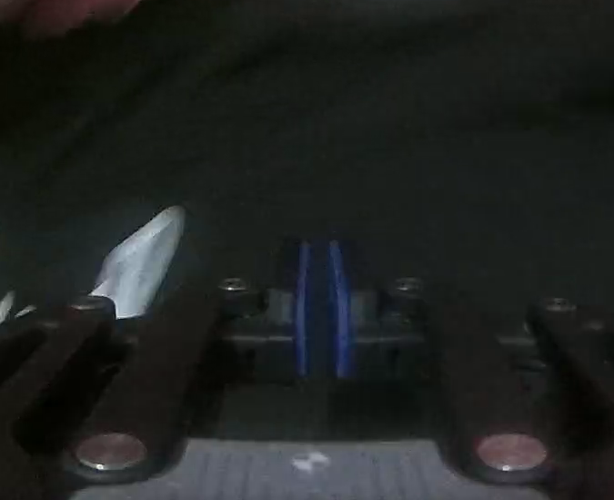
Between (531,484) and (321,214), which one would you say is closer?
(531,484)

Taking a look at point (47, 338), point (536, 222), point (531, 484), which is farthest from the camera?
point (536, 222)

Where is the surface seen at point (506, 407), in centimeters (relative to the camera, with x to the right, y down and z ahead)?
(2.1, 1.8, 7.0)

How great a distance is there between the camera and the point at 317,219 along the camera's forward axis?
216 millimetres

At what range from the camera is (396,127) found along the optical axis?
8.55 inches

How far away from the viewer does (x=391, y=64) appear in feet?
0.75

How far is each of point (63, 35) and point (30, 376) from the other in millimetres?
298

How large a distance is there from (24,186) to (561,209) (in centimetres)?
22.5

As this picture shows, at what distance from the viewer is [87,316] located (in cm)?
8.7

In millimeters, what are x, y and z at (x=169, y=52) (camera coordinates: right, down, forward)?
(-59, -82, 274)

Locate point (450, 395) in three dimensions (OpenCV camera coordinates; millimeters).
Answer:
(16, 16, 72)

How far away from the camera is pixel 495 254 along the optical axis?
0.599 feet

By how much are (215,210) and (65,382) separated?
161 mm

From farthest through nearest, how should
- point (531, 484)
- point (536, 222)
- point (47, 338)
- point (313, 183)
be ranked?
point (313, 183) → point (536, 222) → point (47, 338) → point (531, 484)

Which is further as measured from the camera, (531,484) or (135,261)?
(135,261)

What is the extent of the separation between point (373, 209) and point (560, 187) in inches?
2.28

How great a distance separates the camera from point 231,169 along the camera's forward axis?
0.24 meters

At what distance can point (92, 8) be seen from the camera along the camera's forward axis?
32.4 centimetres

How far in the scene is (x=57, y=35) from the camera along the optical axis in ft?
1.08

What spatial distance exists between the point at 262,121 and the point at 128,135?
0.207 feet

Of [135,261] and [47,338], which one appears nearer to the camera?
[47,338]

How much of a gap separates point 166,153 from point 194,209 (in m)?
0.03

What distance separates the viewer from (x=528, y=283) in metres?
0.17
